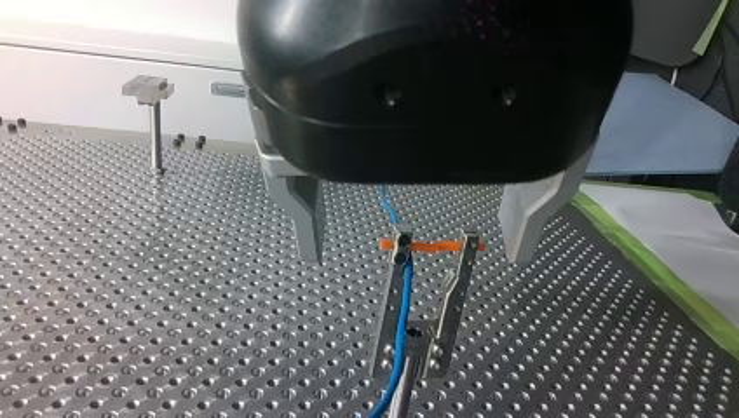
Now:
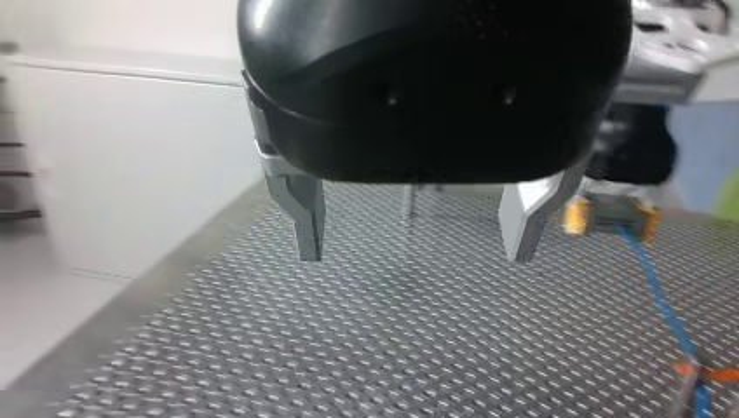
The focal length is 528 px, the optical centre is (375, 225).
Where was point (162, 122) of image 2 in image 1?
out of view
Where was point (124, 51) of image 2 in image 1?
out of view
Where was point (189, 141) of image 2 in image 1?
out of view
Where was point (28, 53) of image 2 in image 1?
out of view
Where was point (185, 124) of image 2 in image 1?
out of view
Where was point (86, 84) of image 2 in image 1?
out of view
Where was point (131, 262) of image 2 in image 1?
out of view
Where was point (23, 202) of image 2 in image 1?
out of view
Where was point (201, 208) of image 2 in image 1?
out of view
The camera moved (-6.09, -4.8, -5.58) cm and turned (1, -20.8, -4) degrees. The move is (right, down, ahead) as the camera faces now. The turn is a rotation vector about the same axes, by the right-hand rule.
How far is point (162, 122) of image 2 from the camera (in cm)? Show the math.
In image 1: out of view, so can't triangulate
Depth by eye ≈ 147.3 cm
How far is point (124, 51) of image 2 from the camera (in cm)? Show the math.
In image 1: out of view, so can't triangulate
Depth by eye ≈ 161.6 cm
